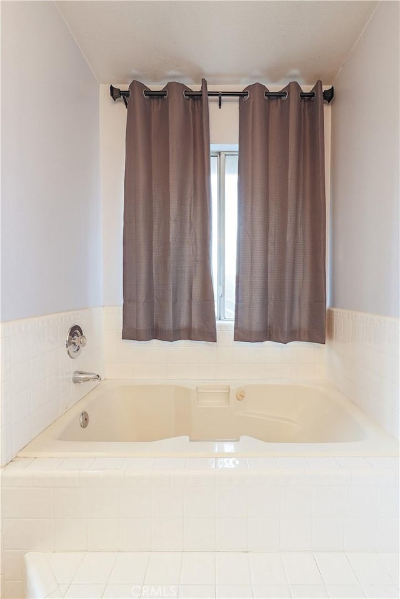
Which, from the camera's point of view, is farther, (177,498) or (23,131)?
(23,131)

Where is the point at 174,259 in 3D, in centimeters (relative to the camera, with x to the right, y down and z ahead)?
(-16, -25, 199)

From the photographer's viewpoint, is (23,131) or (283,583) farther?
(23,131)

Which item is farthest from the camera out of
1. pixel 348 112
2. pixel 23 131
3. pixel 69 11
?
pixel 348 112

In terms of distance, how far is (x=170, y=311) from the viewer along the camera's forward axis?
1.98 metres

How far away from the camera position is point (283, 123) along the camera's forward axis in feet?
6.49

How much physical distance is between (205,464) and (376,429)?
78 cm

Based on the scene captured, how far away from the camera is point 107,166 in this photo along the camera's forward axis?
83.8 inches

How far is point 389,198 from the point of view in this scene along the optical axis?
1392mm

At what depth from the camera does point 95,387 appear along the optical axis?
1.97 m

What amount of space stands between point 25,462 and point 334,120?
2416 mm

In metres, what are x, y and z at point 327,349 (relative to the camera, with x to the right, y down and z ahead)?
(0.82, 0.32, 2.08)

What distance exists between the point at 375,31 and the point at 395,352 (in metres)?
1.49

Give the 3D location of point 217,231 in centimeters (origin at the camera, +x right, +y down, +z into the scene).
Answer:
(12, -47, 225)

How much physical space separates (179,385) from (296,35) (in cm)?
204

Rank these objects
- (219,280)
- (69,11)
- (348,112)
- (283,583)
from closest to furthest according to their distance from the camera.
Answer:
1. (283,583)
2. (69,11)
3. (348,112)
4. (219,280)

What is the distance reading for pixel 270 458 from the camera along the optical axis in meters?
1.15

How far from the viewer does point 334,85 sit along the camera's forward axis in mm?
2041

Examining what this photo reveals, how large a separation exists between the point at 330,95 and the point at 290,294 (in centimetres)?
128

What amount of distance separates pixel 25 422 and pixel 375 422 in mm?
1478

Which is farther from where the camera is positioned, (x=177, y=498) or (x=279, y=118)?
(x=279, y=118)

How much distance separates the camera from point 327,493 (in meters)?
1.06

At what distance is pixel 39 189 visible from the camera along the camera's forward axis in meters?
1.38
